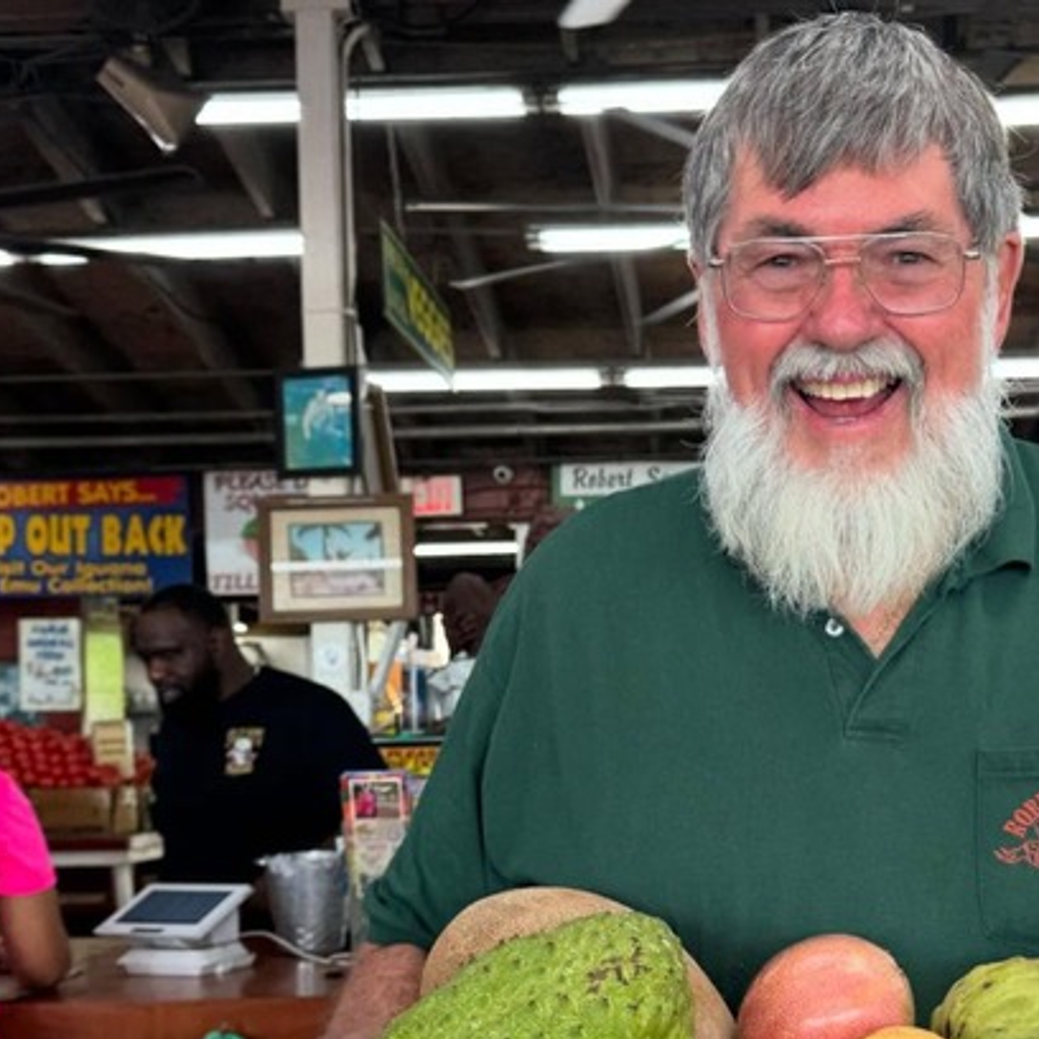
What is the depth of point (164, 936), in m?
4.26
